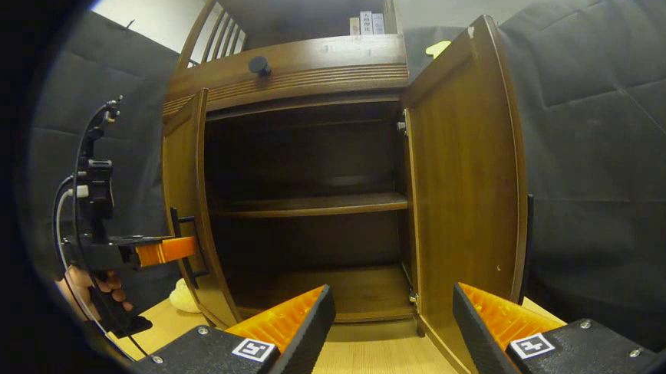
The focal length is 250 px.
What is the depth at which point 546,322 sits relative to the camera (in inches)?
2.33

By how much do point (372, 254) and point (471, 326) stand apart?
2.334 ft

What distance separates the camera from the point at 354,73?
383 mm

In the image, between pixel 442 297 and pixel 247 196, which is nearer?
pixel 442 297

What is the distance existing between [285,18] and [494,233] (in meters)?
0.877

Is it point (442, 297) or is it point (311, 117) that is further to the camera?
point (311, 117)

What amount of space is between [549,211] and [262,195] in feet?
3.057

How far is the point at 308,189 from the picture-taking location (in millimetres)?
721

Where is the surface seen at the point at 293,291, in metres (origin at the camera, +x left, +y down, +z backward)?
(0.124, 0.324, -0.624)

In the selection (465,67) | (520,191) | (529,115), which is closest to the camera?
(520,191)

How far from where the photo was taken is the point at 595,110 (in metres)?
0.345

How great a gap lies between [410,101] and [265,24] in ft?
2.209

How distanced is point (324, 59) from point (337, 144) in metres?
0.339

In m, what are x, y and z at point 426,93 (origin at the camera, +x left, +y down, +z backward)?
(-0.121, -0.145, -0.296)

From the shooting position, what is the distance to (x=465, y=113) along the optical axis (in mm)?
202

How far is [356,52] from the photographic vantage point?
0.383 metres

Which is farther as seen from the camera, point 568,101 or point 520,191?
point 568,101

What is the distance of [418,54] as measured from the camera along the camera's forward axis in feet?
3.207

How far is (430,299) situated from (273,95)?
1.608ft

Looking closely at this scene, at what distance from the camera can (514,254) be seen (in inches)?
5.61

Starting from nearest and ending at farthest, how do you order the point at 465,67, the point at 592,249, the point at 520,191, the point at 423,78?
the point at 520,191 < the point at 465,67 < the point at 423,78 < the point at 592,249

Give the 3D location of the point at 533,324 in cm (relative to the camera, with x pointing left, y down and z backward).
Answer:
(-7.8, 7.0, -6.2)

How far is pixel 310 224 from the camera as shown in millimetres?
780
